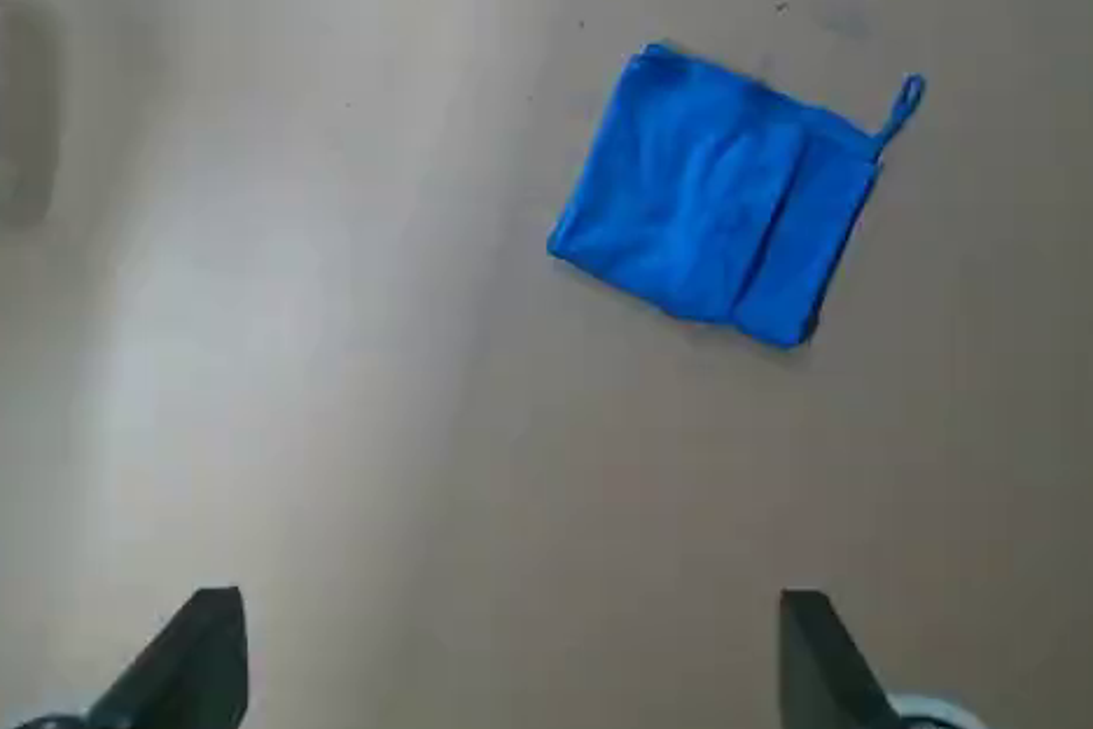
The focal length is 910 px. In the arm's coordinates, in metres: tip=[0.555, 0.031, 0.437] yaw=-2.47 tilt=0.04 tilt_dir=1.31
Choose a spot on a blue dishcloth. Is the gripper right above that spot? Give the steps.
Blue dishcloth: pixel (722, 190)
Spot straight below the gripper: (579, 272)
Gap right in the image: about 0.089 m
Gap up in the image: about 0.052 m
Image right, in the arm's axes = (cos(yaw), sin(yaw)) = (cos(-2.47), sin(-2.47)) = (-0.783, -0.622)
Image up, in the arm's axes = (-sin(yaw), cos(yaw)) = (0.622, -0.783)
Move = gap right * image right + gap up * image up = 0.089 * (-0.783, -0.622) + 0.052 * (0.622, -0.783) = (-0.037, -0.096) m
Goal = tip + move = (0.555, 0.031) + (-0.037, -0.096) = (0.518, -0.065) m
Distance to move = sqrt((-0.037)^2 + (-0.096)^2) = 0.103 m
Lined up (within 0.02 m)? 0.103 >= 0.02, so no
